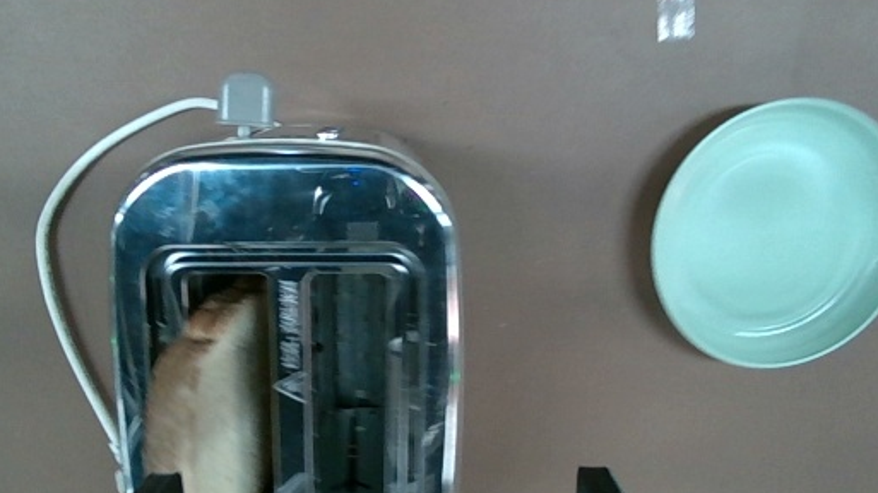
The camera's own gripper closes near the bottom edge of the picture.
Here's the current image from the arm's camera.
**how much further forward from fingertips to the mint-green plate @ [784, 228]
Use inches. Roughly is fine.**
About 13 inches.

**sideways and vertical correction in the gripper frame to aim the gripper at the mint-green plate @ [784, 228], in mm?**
You'd move 277 millimetres to the right and 38 millimetres up.

